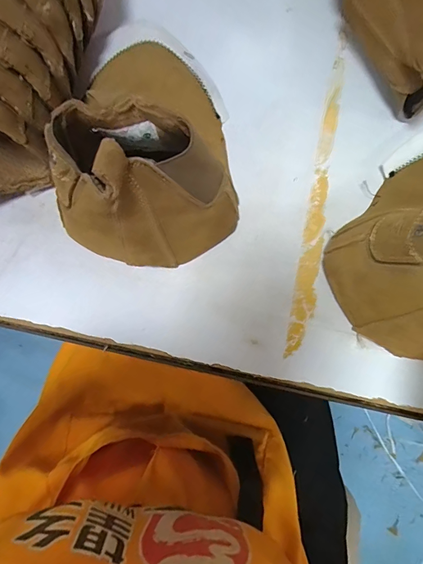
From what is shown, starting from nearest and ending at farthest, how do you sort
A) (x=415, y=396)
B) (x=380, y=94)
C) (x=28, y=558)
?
(x=28, y=558) → (x=415, y=396) → (x=380, y=94)

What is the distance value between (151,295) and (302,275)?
0.457 ft

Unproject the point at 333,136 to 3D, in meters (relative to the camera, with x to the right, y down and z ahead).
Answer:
(0.127, -0.151, 0.381)

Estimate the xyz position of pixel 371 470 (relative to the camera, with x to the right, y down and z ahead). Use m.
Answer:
(0.443, 0.521, 1.020)

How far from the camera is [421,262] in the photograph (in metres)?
0.228

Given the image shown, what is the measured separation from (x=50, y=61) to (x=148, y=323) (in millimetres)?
229

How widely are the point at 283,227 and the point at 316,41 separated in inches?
10.49

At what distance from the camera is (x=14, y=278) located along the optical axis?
336 millimetres

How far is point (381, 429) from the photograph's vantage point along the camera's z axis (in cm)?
104.6

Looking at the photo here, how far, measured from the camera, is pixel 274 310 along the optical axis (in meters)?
0.330

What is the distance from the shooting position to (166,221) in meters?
0.277

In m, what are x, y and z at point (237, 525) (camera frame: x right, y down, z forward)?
(0.020, 0.186, 0.282)

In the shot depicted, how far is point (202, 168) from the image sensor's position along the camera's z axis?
26.2 cm

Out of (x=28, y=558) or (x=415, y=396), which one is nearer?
(x=28, y=558)

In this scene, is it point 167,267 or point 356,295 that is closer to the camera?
point 356,295

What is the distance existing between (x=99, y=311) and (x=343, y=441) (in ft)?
3.096

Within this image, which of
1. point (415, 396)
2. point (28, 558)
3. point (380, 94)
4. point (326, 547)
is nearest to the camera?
point (28, 558)

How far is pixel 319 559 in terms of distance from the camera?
426 mm

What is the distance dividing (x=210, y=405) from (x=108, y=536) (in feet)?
0.860

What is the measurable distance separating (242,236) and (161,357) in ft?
0.443

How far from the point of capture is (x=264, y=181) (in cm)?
36.8

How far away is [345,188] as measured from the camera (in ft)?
1.192

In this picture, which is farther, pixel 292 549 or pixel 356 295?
pixel 292 549
